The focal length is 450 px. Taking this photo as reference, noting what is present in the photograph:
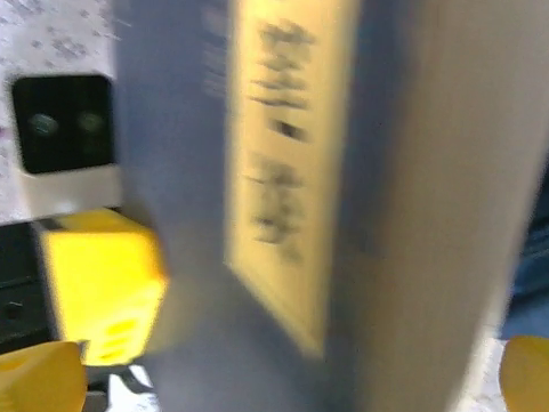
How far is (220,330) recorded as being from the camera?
0.102 metres

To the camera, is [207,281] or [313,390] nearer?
[313,390]

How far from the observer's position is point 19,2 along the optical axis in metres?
0.671

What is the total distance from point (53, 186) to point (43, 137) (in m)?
0.021

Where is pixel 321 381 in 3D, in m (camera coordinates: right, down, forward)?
(0.008, 0.029, 0.074)

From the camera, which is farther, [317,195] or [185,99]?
[185,99]

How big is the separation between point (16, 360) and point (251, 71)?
68 millimetres

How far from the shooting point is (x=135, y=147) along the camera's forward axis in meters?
0.132

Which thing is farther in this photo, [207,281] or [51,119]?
[51,119]

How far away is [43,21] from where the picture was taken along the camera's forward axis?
683mm

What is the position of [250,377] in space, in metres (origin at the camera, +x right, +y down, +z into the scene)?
(-0.005, 0.036, 0.094)

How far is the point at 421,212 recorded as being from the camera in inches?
2.26

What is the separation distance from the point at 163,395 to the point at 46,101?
126 mm

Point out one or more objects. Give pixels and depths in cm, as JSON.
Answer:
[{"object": "blurred book", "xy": [298, 204], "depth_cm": 7.0}]

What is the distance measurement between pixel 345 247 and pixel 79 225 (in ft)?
0.348

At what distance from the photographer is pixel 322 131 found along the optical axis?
0.063m

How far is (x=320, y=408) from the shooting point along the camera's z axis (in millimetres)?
76

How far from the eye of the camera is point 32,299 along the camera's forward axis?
0.176 metres
